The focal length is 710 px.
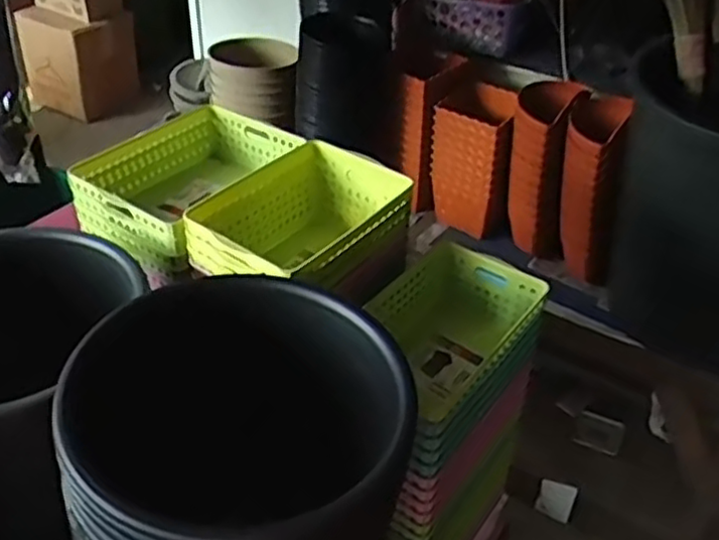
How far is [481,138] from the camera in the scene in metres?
1.591

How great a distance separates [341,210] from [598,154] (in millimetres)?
675

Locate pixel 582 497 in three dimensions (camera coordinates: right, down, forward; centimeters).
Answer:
(56.3, 57.4, 178.6)

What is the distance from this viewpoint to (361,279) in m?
0.962

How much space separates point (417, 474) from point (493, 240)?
112.1 cm

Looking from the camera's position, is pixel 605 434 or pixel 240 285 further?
pixel 605 434

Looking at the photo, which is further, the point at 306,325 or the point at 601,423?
the point at 601,423

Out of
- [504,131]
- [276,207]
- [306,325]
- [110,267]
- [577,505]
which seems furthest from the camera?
[577,505]

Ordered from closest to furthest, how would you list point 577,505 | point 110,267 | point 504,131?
point 110,267
point 504,131
point 577,505

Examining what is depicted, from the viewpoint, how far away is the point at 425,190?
1.867m

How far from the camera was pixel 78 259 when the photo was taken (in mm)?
858

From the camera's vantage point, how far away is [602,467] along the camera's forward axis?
1.829 meters

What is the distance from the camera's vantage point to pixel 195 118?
113.4cm

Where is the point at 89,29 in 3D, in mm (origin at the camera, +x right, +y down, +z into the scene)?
(-1021, -907, 2669)

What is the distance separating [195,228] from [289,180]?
192mm

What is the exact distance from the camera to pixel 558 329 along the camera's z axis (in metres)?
1.599

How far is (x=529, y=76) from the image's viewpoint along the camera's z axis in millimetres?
1775

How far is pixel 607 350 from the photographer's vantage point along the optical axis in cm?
157.5

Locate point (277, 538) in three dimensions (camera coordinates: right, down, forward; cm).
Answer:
(-6.0, 19.6, 51.5)

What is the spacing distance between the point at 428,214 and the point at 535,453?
69.1 cm

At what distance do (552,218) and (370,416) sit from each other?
1.157 meters

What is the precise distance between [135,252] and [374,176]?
0.338 m

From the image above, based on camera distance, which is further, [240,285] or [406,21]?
[406,21]
